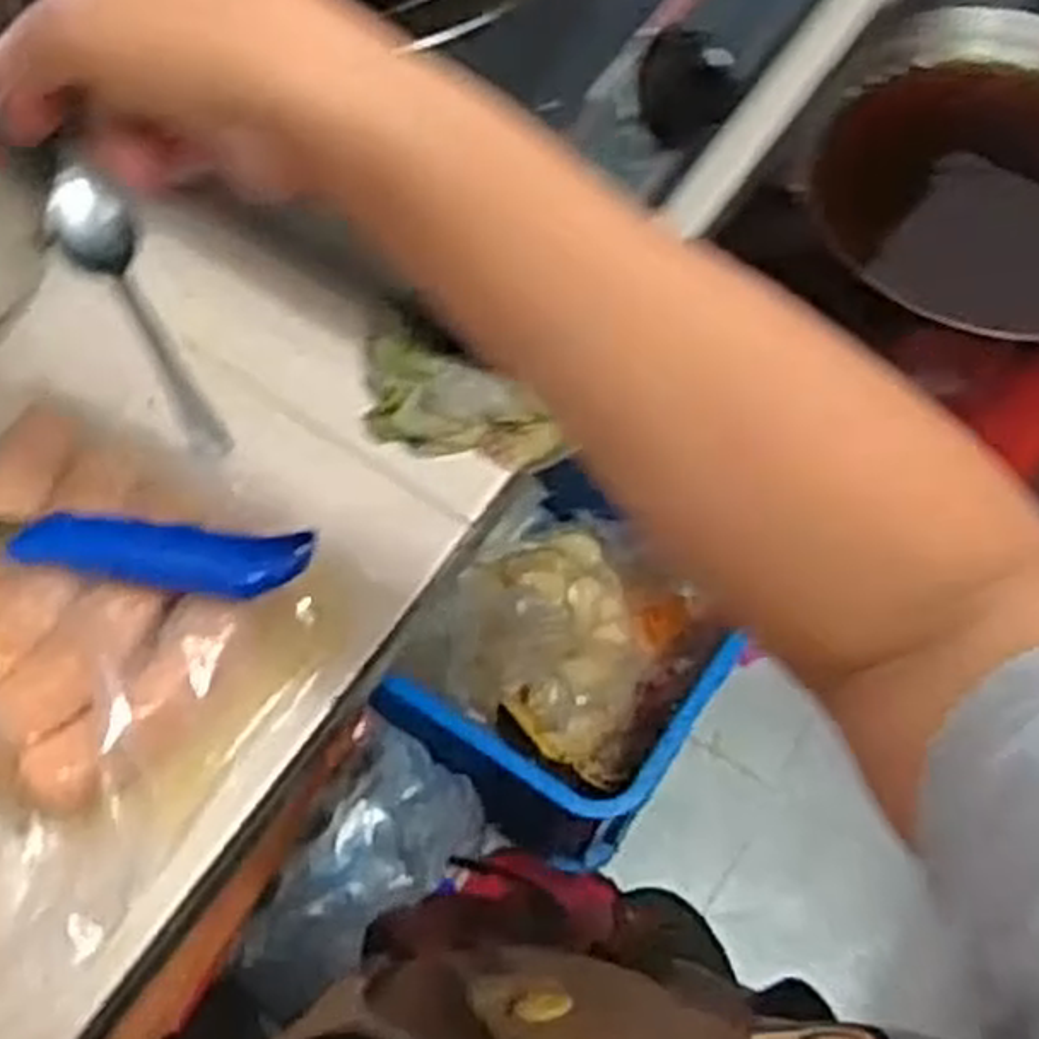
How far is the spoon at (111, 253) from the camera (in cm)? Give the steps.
Edge pixels: (51, 180), (233, 441)
True span across the view ≈ 15.4 cm
Span in the image = √((233 - 51)² + (441 - 180)²) = 318 px
Focal length ≈ 1250 px
Depth = focal length · true span / span in the image = 1250 · 15.4 / 318 = 60.5 cm
